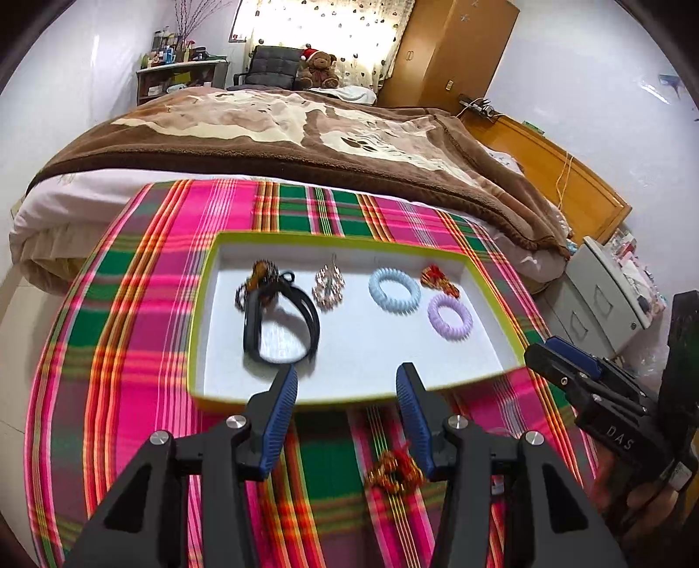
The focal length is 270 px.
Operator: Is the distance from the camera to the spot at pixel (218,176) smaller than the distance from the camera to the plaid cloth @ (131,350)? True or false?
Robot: false
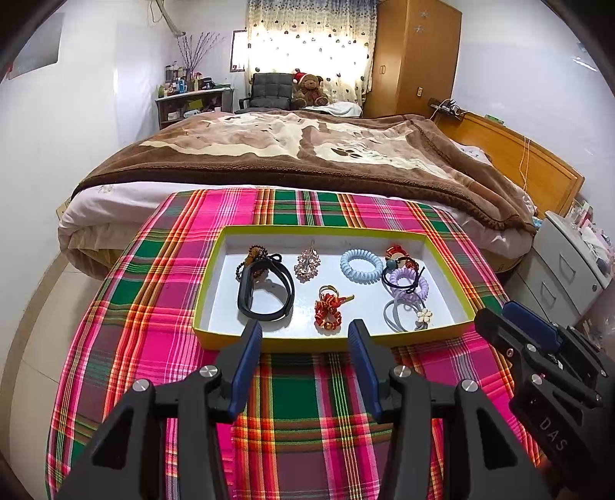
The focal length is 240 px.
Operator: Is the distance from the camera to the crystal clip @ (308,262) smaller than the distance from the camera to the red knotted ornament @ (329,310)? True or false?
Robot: false
